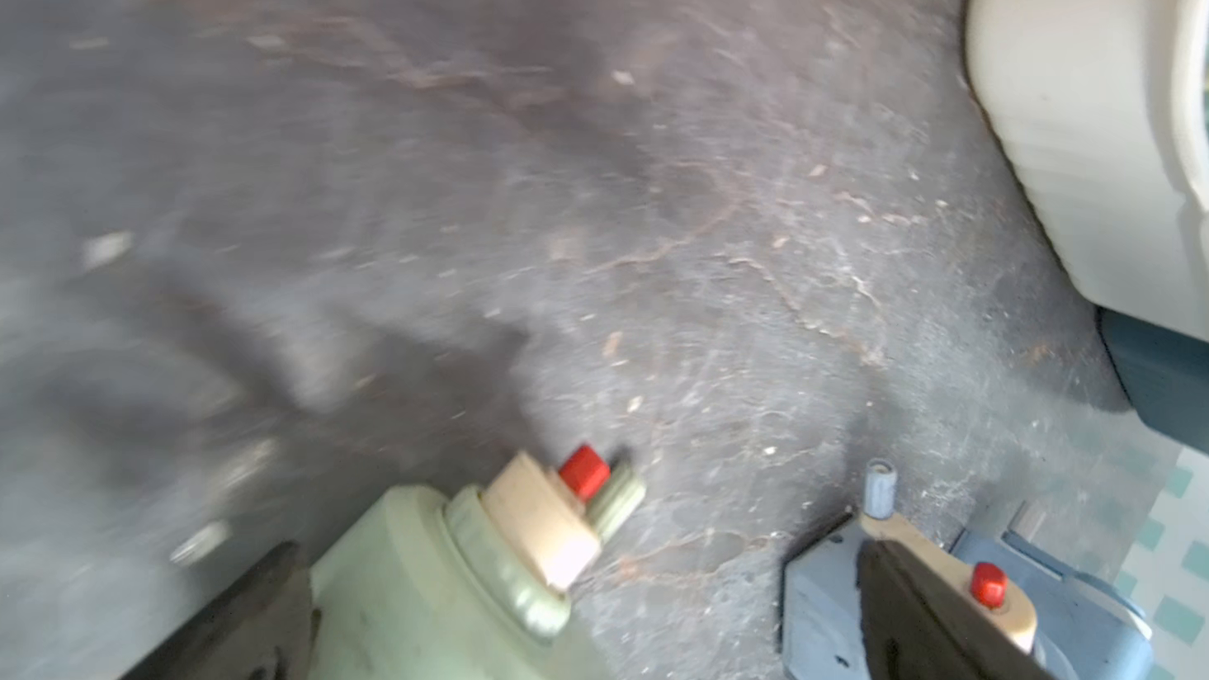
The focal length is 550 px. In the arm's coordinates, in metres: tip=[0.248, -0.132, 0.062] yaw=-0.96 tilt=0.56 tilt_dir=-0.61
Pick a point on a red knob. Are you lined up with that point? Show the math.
Red knob: pixel (986, 574)
Where the gripper would land: (473, 429)
Offset right in the picture ~ 0.141 m
Offset up in the picture ~ -0.061 m
Picture right, in the arm's axes = (cos(yaw), sin(yaw)) = (cos(-0.96), sin(-0.96)) = (0.574, -0.819)
Picture up, in the arm's axes = (-sin(yaw), cos(yaw)) = (0.819, 0.574)
Move = offset right * picture right + offset up * picture up = 0.141 * (0.574, -0.819) + (-0.061) * (0.819, 0.574) = (0.031, -0.150) m
Goal = tip + move = (0.248, -0.132) + (0.031, -0.150) = (0.279, -0.282) m
Length of the move = sqrt(0.031**2 + (-0.150)**2) = 0.153 m
Lined up (within 0.02 m)? 0.153 >= 0.02, so no
